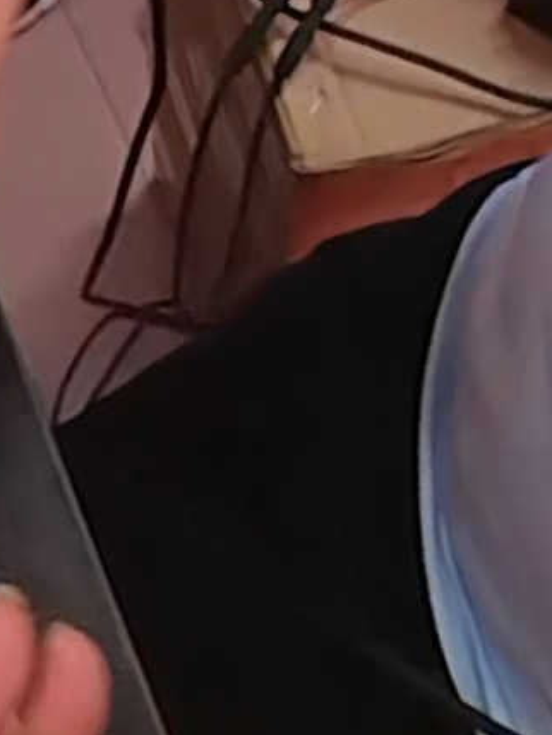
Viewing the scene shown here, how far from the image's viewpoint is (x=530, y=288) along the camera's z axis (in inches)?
15.53

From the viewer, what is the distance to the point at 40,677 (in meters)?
0.226

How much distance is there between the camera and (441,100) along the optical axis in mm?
629

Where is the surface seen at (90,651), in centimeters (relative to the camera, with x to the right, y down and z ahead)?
(-3.3, 5.1, 23.0)

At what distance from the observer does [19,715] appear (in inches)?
8.79

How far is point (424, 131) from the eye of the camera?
630 millimetres

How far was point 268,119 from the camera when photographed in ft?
2.071

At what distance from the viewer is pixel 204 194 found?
652 mm

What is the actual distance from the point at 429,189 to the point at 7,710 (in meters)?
0.476

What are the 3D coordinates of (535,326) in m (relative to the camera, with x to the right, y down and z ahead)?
(0.075, -0.012, 0.385)

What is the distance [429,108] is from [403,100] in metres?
0.013

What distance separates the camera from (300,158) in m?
0.620

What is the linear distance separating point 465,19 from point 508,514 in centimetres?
35.7

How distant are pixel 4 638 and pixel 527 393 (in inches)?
7.66

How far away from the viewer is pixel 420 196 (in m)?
0.662

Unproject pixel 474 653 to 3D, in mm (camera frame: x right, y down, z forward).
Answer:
(60, 88, 404)

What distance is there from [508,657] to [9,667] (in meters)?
0.204
